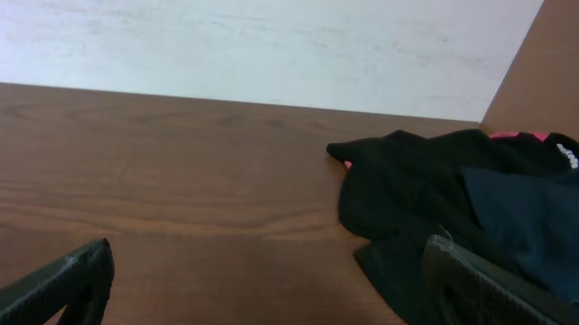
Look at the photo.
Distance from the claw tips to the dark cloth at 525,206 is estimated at 14.4 inches.
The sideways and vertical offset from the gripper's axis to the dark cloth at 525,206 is 10.9 inches to the right and 4.8 inches down.
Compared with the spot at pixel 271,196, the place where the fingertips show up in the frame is lower.
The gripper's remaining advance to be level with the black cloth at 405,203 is 9.2 inches.
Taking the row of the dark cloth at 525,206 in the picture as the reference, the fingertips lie below it.
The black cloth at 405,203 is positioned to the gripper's right.
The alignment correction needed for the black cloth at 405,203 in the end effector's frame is 6.3 inches to the right and 5.5 inches down.
